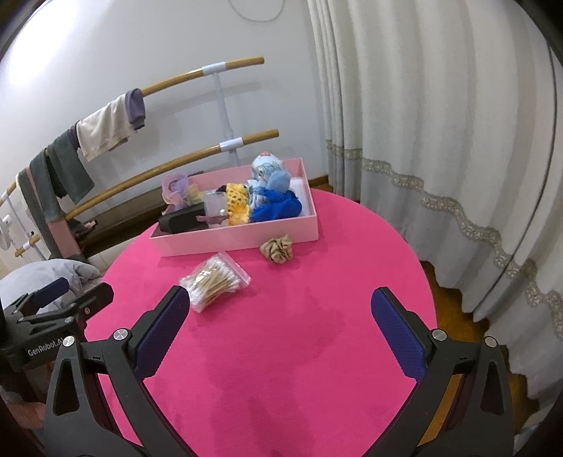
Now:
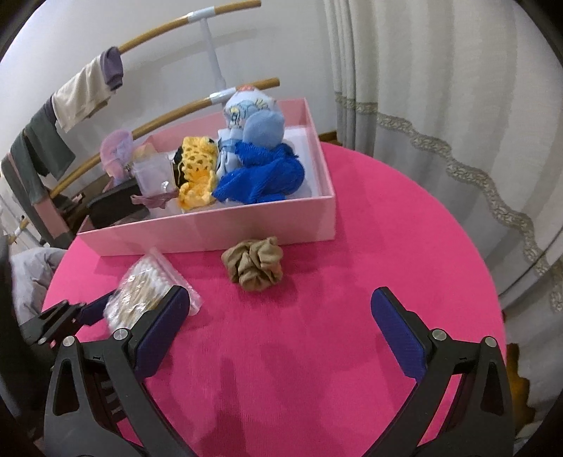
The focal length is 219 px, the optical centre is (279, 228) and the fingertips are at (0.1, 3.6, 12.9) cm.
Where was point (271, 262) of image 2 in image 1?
[288, 245]
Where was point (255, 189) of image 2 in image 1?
[276, 215]
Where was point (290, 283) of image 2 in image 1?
[296, 260]
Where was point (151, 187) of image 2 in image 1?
[213, 211]
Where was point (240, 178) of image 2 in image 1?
[267, 209]
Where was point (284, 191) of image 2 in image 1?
[291, 216]
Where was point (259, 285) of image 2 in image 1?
[281, 259]
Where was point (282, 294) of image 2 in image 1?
[292, 264]
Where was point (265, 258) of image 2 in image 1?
[285, 243]
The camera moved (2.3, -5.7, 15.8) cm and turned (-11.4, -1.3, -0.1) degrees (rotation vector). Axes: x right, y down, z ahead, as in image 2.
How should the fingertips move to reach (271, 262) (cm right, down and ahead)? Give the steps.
Same point in image 1: (288, 245)
Lens distortion: small
Without the rotation = (288, 245) rotated by (11.4, 1.3, 0.1) degrees = (293, 201)
Shift in y = 201 - 262 = -61 px
Pixels from centre = 201 - 228 = -27 px
Depth = (focal length × move down - pixels from centre × move ahead) / shift = (219 × (-5.7) - (-27) × 15.8) / (-61) = (-1248.3 - (-426.6)) / (-61) = -821.7 / (-61) = 13.5 cm
Right of the camera = (x - centre x) × depth / focal length = (271 - 279) × 13.5 / 219 = -0.5 cm
Down from the camera = (y - centre y) × depth / focal length = (262 - 228) × 13.5 / 219 = 2.1 cm
Offset = (right, down, depth) - fingertips = (-0.5, 2.1, 13.5) - (0.1, 3.6, 12.9) = (-0.6, -1.5, 0.6) cm
Would the fingertips close on that exact spot? maybe
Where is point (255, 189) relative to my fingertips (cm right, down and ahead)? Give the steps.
Same point in image 1: (276, 215)
Lens distortion: small
Without the rotation = (276, 215) rotated by (11.4, 1.3, 0.1) degrees = (281, 170)
Shift in x = 281 - 255 = 26 px
Pixels from centre = 281 - 279 = 2 px
Depth = (focal length × move right - pixels from centre × move ahead) / shift = (219 × 2.3 - 2 × 15.8) / 26 = (503.7 - 31.6) / 26 = 472.1 / 26 = 18.2 cm
Right of the camera = (x - centre x) × depth / focal length = (255 - 279) × 18.2 / 219 = -2.0 cm
Down from the camera = (y - centre y) × depth / focal length = (189 - 228) × 18.2 / 219 = -3.2 cm
Offset = (right, down, depth) - fingertips = (-2.0, -3.2, 18.2) - (0.1, 3.6, 12.9) = (-2.1, -6.8, 5.3) cm
Would the fingertips close on that exact spot? no
